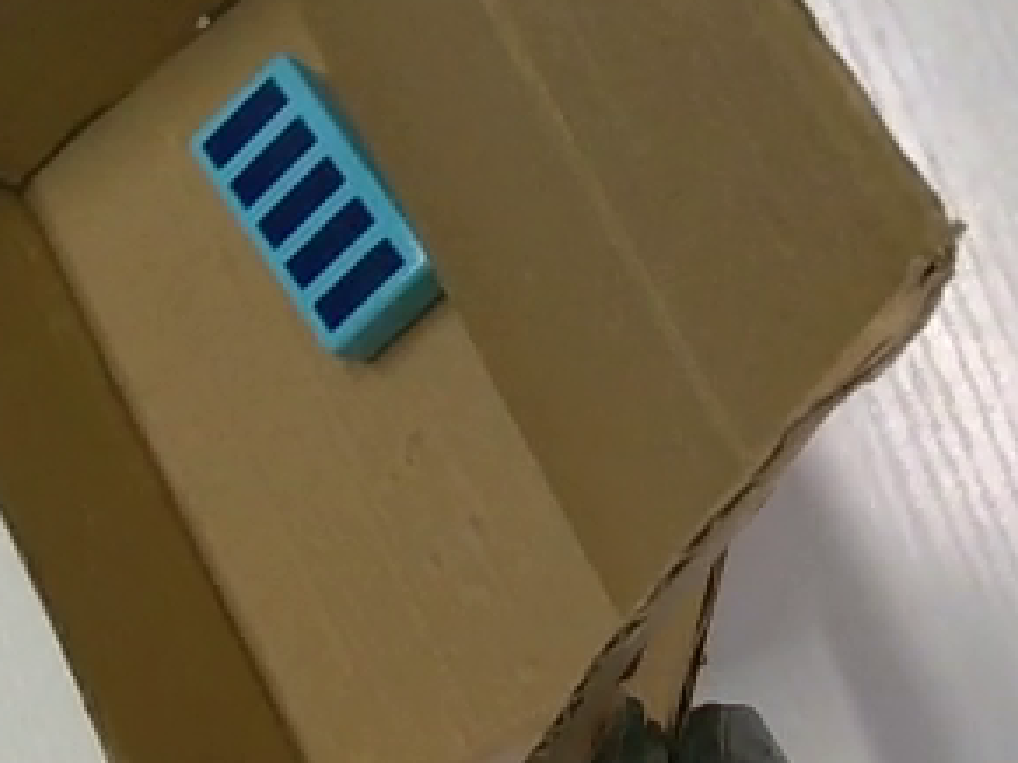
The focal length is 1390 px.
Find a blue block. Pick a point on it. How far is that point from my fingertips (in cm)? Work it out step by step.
Where the fingertips would meet: at (673, 741), depth: about 14.9 cm
Blue block: at (295, 176), depth: about 27.9 cm
Ahead = object depth - fingertip depth = 27.9 - 14.9 = 13.0 cm
Right of the fingertips: about -7.9 cm
Down from the fingertips: about -9.8 cm
Total distance = sqrt(ahead^2 + right^2 + down^2) = sqrt(13.0^2 + (-7.9)^2 + (-9.8)^2) = 18.1 cm
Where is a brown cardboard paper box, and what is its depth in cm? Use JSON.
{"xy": [334, 582], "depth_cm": 29.5}
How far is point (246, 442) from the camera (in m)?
0.298
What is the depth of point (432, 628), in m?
0.290
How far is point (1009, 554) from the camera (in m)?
0.280
